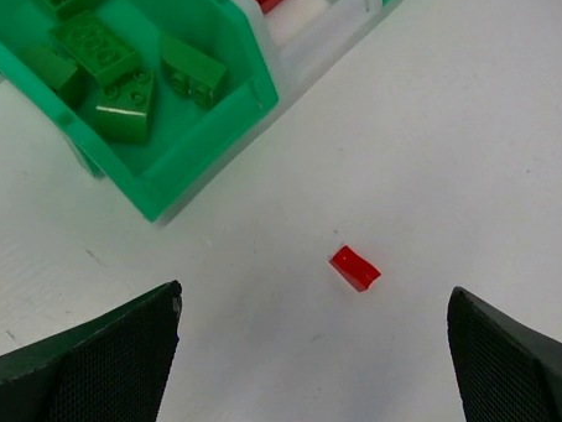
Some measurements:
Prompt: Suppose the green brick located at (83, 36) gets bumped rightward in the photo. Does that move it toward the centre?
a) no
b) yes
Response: b) yes

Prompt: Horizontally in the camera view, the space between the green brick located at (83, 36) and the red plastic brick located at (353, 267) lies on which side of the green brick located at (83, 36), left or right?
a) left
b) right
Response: b) right

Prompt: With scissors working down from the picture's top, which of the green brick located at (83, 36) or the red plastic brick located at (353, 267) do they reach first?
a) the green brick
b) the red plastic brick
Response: a) the green brick

